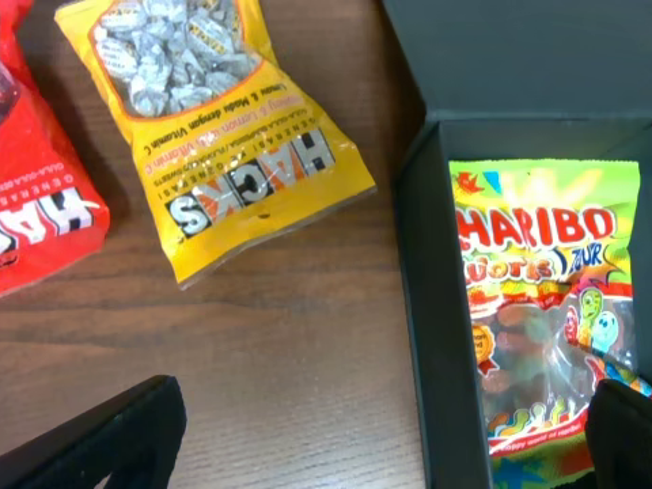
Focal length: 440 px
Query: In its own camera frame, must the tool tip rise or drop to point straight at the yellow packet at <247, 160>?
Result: up
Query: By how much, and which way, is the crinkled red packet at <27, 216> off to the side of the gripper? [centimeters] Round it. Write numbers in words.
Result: sixteen centimetres left
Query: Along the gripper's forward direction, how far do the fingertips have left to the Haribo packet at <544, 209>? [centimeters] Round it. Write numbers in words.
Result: seventeen centimetres
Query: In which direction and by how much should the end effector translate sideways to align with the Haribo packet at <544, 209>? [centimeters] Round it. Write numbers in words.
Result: nine centimetres right
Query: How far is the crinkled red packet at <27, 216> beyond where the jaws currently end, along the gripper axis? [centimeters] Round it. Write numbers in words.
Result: eleven centimetres
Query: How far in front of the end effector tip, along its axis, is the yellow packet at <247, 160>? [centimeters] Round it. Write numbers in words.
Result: fifteen centimetres
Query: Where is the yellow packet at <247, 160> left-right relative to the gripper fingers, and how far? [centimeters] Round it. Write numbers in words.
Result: seven centimetres left
